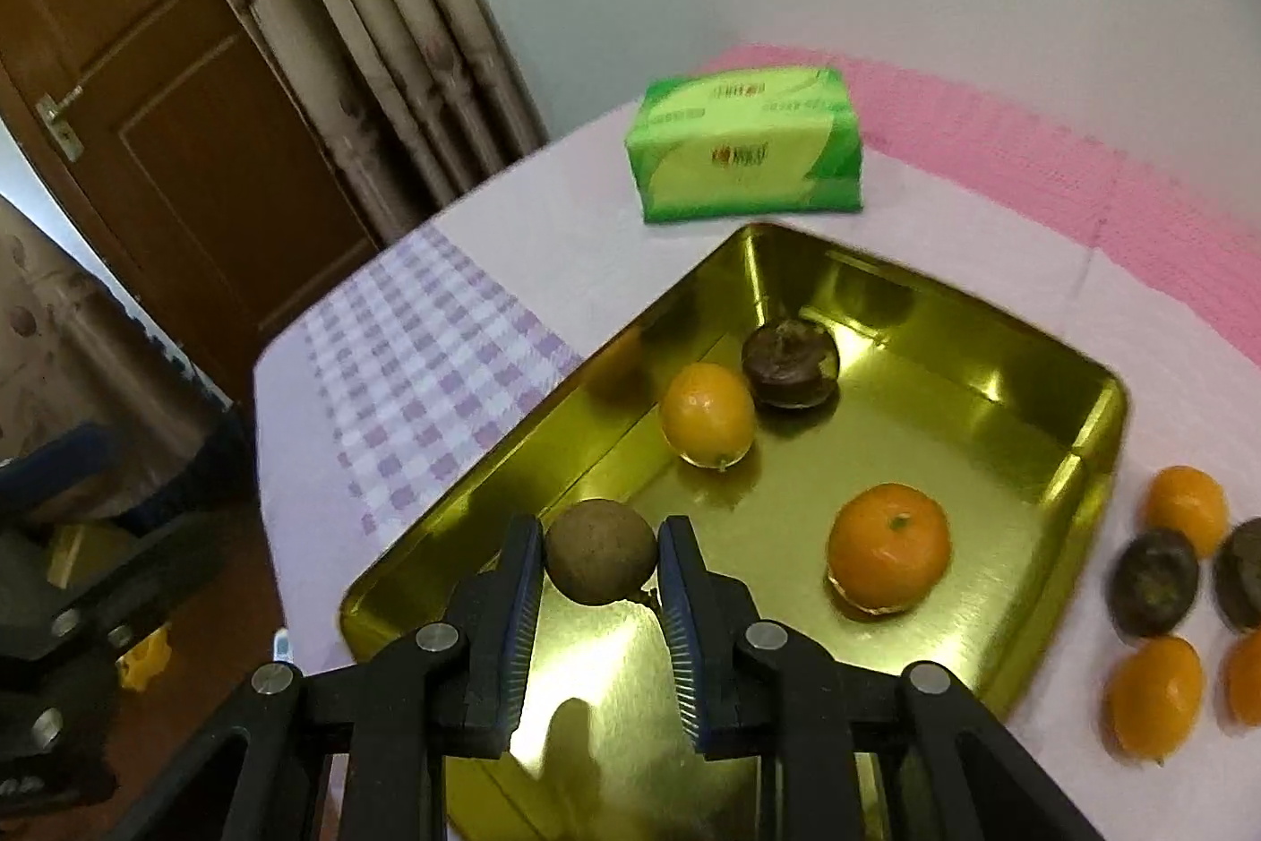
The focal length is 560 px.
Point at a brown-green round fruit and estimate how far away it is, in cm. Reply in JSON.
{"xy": [599, 548], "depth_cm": 11.5}
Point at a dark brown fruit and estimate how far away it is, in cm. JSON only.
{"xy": [788, 358], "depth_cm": 20.4}
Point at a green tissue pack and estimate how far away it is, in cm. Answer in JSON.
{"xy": [738, 140], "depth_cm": 27.2}
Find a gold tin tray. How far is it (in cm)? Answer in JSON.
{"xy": [619, 839], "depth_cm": 13.5}
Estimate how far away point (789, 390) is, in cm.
20.1
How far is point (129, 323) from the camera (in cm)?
95.8
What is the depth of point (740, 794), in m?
0.135
